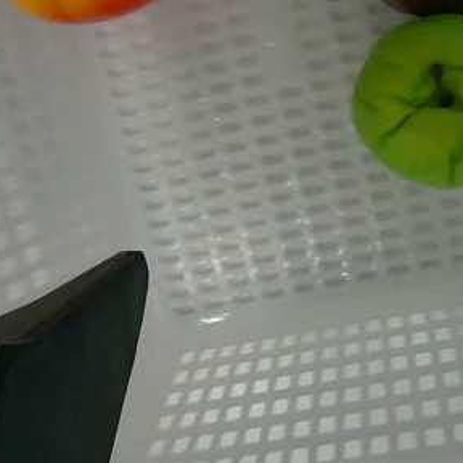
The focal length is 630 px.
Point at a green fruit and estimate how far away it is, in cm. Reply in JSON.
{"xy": [444, 98], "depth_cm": 22.3}
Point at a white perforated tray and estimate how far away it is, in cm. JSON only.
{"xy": [319, 380], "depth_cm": 27.3}
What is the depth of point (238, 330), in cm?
31.2
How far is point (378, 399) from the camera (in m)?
0.256
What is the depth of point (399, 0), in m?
0.236
